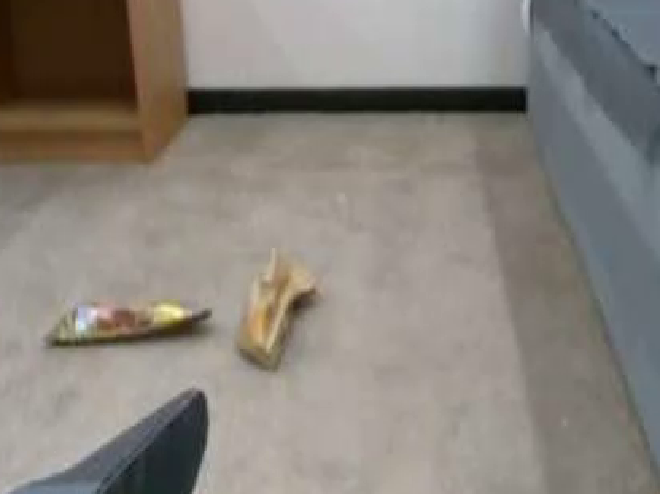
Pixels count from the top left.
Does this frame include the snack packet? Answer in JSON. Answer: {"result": true}
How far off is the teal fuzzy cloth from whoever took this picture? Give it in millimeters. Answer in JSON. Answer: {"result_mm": null}
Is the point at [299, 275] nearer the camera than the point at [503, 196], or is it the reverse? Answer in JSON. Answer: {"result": "point at [299, 275]"}
